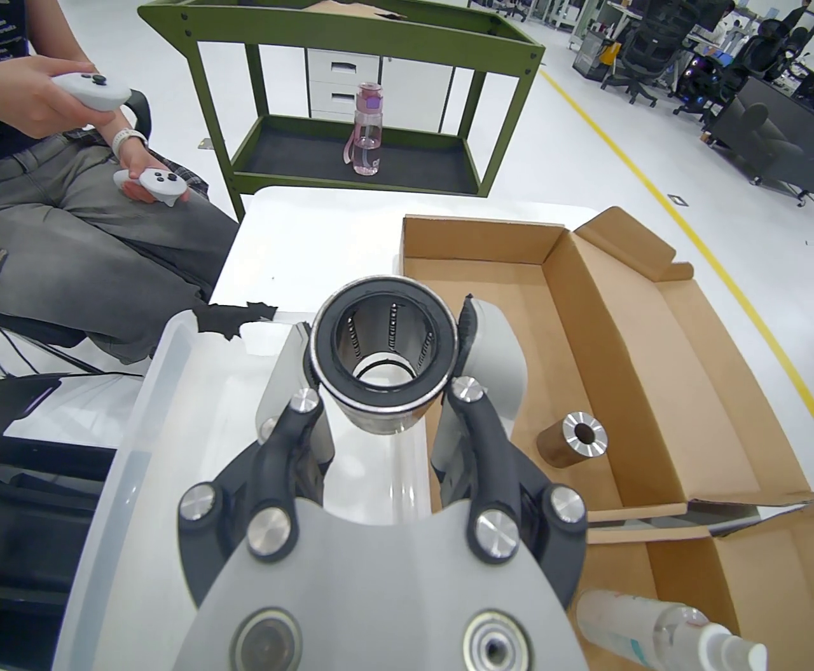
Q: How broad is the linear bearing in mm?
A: 51 millimeters
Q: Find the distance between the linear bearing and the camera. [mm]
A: 99 millimeters
